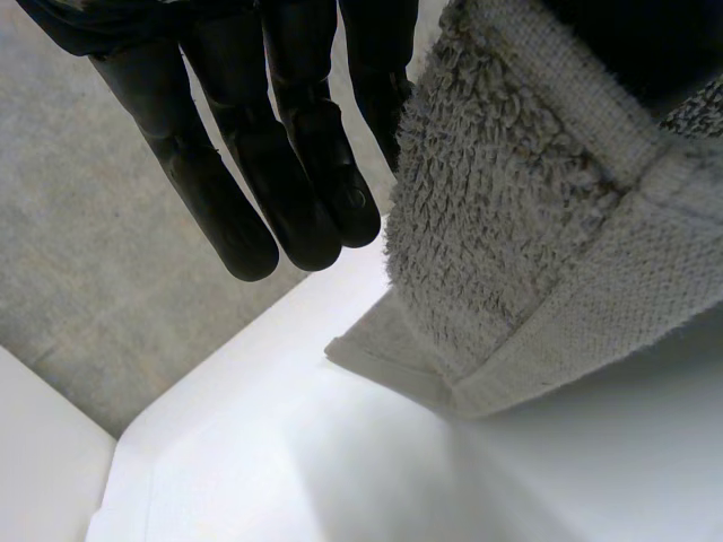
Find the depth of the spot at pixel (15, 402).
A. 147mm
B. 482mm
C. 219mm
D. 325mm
B

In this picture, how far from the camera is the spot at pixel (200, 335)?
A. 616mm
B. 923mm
A

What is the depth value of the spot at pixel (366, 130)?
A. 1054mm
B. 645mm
B

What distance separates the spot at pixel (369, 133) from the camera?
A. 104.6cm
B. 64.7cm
B

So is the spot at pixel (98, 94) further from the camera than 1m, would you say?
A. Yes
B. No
B

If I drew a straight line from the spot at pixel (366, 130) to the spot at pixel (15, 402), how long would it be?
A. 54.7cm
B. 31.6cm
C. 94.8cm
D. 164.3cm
A

